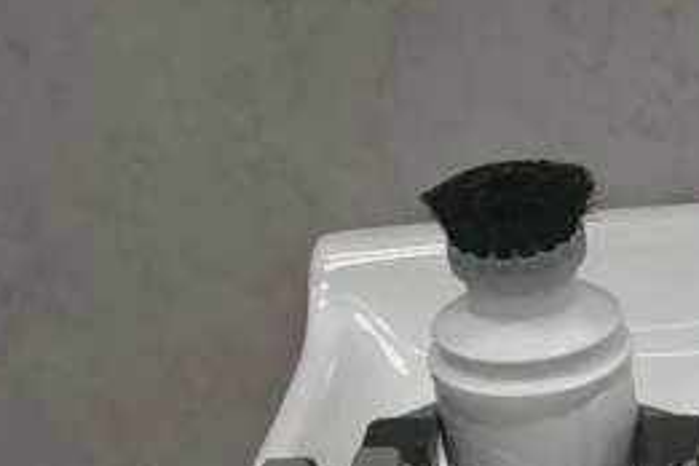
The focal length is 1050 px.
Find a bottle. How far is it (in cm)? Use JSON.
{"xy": [528, 346], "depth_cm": 18.8}
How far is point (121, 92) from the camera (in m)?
0.422
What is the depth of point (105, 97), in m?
0.423
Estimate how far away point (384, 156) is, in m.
0.425
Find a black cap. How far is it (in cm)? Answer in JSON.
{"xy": [499, 210], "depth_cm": 19.0}
